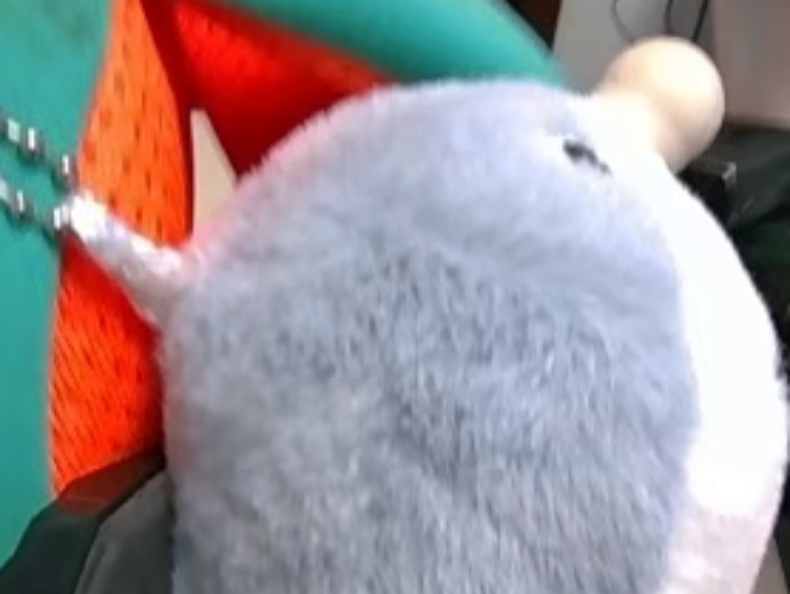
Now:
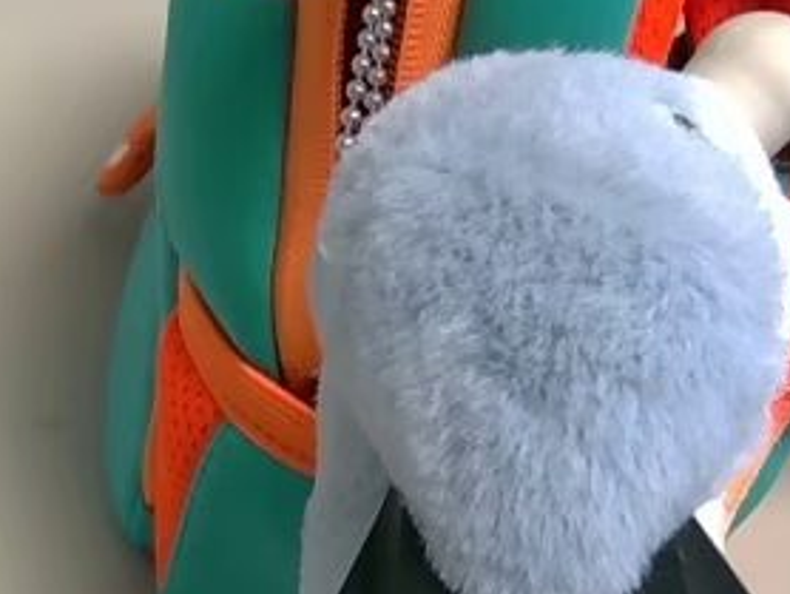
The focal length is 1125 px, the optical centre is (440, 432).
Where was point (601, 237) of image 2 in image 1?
moved
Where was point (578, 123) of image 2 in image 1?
moved
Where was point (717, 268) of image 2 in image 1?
moved
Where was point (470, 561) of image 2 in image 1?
moved
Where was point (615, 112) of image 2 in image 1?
moved
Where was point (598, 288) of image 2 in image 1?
moved
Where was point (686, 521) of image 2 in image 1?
on the gripper
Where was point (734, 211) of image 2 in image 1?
moved
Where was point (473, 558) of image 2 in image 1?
moved
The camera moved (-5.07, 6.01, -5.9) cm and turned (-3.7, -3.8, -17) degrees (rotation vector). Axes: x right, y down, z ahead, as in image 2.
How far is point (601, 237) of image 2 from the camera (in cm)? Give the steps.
Match in image 1: it moved, so can't triangulate
Estimated depth ≈ 10.7 cm
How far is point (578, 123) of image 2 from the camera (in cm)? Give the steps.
Match in image 1: it moved, so can't triangulate
Estimated depth ≈ 11.1 cm
